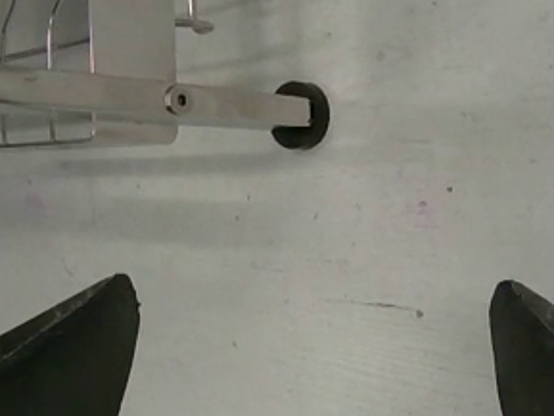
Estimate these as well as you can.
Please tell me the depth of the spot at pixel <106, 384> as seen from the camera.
Its depth is about 13.4cm.

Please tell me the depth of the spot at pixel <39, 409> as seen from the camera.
Its depth is about 10.5cm.

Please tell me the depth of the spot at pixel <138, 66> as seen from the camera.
Its depth is about 22.4cm.

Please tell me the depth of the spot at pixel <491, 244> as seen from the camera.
Its depth is about 21.6cm.

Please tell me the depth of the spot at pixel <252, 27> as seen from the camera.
Its depth is about 28.4cm.

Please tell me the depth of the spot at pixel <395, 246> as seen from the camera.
Its depth is about 24.1cm.

